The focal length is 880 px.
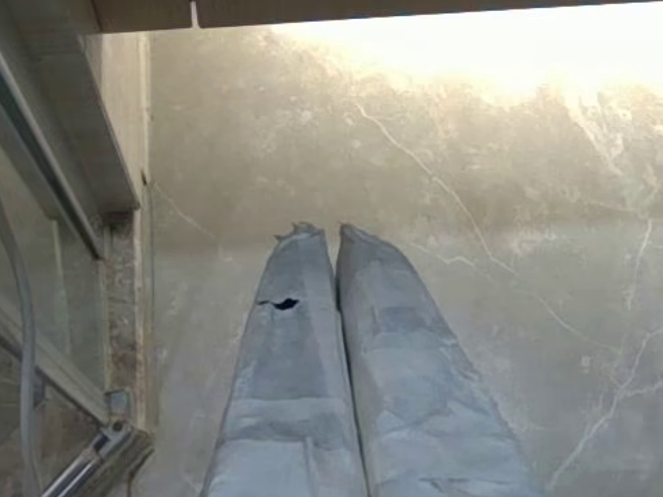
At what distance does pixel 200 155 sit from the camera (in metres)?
0.763

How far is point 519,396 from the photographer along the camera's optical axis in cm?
70.0

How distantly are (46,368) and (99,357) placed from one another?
0.182 metres

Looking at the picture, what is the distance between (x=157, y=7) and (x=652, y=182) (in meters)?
0.459

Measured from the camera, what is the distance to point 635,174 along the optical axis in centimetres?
77.8

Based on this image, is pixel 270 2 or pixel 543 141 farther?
pixel 543 141

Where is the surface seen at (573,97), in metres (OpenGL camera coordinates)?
(0.212, 0.132, -0.802)

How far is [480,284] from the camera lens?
2.406 feet

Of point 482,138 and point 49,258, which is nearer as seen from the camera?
point 49,258

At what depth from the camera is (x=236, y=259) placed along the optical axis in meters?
0.730

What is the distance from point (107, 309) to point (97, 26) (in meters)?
0.227

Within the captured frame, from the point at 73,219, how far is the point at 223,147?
19.8 cm

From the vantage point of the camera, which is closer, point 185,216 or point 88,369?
point 88,369

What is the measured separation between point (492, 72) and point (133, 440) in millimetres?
453

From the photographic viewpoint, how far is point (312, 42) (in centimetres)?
80.6

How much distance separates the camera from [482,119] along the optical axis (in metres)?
0.790

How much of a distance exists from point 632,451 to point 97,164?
0.463m

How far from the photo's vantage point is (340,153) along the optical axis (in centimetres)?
77.0

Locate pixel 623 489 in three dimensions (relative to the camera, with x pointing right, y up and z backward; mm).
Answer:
(222, -187, -678)

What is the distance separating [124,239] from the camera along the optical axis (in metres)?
0.690

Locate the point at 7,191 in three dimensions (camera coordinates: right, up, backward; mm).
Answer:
(-169, 30, -442)
